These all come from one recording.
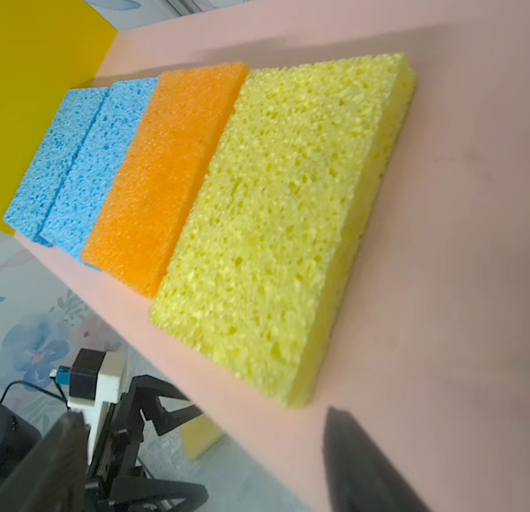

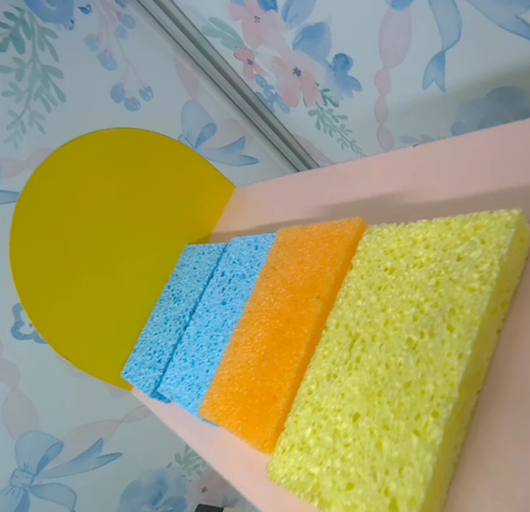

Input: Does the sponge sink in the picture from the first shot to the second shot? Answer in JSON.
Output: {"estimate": "yes"}
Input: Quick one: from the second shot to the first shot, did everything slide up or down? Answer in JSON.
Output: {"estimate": "up"}
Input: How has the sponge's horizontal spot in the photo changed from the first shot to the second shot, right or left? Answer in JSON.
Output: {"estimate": "right"}
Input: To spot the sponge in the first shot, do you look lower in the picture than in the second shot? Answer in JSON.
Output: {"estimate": "no"}
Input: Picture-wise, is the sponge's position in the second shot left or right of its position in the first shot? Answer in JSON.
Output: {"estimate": "right"}
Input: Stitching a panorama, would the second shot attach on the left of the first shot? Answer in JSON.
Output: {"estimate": "yes"}
